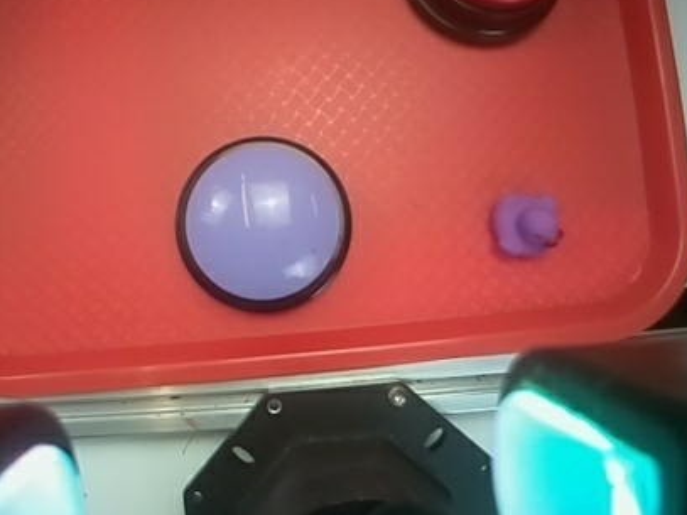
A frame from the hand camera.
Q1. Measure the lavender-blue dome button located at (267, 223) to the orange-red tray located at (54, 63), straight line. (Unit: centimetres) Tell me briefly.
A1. It comes to 15.2 cm.

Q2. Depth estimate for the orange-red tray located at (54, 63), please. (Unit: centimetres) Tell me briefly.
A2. About 28.3 cm from the camera.

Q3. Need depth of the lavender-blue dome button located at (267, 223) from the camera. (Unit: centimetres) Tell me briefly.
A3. The lavender-blue dome button located at (267, 223) sits about 26.0 cm away.

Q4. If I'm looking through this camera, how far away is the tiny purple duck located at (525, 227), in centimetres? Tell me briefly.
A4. Estimated at 29.2 cm.

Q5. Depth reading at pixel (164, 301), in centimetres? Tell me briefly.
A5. The camera is 28.8 cm from pixel (164, 301).

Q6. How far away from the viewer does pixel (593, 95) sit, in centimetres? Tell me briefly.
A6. About 31.4 cm.

